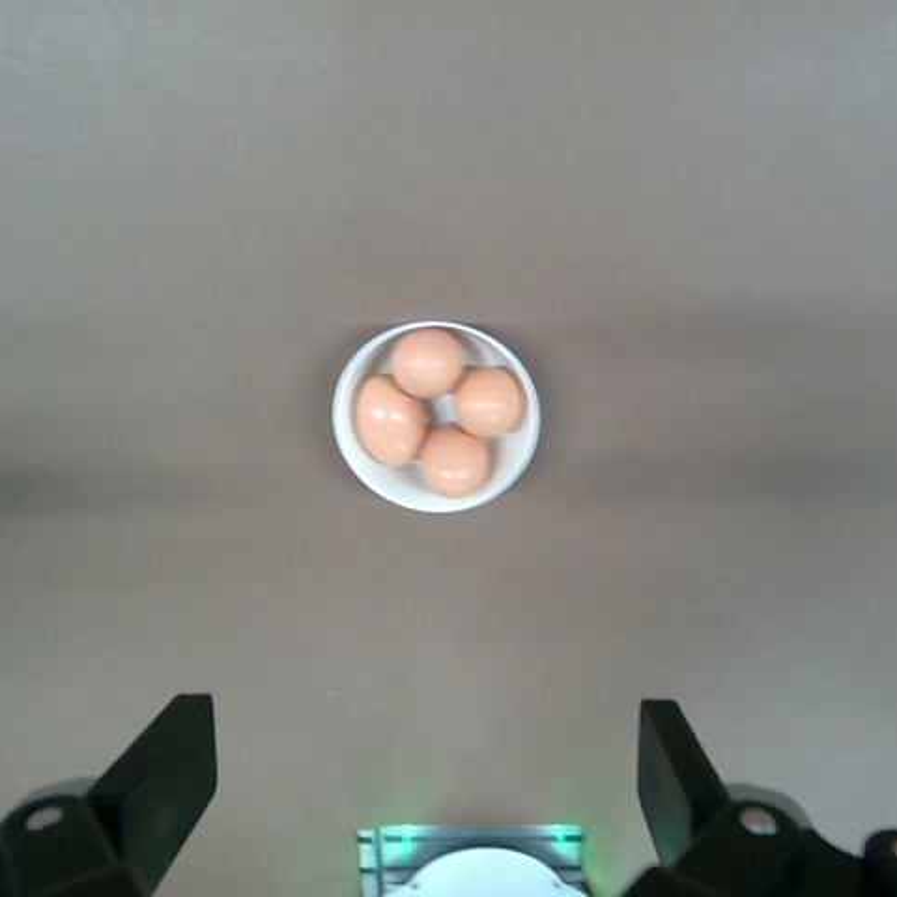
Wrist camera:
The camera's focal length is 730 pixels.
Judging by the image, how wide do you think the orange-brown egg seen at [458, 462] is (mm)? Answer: 43 mm
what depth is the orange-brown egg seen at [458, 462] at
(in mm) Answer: 431 mm
